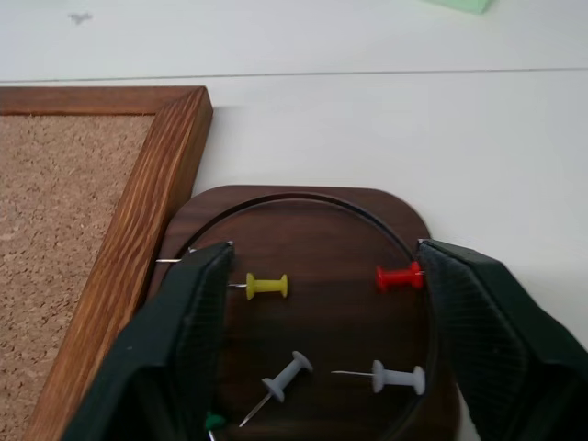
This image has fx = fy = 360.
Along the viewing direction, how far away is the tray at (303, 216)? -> Approximately 12.7 cm.
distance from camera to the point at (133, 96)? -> Approximately 16.0 cm.
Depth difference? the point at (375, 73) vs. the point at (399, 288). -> Approximately 8.2 cm.
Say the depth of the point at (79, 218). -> Approximately 12.6 cm.
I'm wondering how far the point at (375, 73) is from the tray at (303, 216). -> Approximately 11.1 cm.
